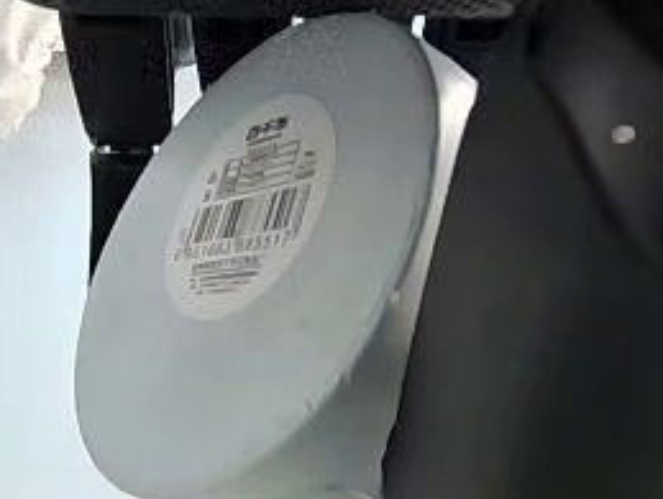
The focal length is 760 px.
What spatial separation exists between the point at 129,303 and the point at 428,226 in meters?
0.05

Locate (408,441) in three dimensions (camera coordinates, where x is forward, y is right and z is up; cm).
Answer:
(6.5, 0.6, -1.6)

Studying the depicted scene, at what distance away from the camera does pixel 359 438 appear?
0.239 feet

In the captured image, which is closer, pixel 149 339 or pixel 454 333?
pixel 454 333

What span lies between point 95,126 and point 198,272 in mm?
65

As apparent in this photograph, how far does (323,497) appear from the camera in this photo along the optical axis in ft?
0.25

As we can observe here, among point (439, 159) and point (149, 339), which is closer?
point (439, 159)

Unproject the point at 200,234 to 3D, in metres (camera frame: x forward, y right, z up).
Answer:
(0.100, -0.017, 0.002)

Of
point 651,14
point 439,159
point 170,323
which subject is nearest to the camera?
point 651,14

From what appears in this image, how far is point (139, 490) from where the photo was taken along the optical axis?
8.7 centimetres

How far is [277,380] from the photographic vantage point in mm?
78

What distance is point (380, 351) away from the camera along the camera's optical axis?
71mm

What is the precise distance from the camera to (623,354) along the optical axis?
4.8 cm

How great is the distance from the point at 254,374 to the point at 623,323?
0.04m

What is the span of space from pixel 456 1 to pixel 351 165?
2.6 cm

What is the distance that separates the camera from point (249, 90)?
10.8 cm

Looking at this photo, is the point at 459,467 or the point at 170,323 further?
the point at 170,323

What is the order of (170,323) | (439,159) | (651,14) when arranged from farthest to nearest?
1. (170,323)
2. (439,159)
3. (651,14)

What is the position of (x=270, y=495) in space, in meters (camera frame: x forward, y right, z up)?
(0.077, -0.006, -0.025)

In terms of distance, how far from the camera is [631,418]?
4.9 centimetres

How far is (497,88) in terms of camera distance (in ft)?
0.19

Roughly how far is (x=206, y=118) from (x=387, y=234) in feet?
0.16
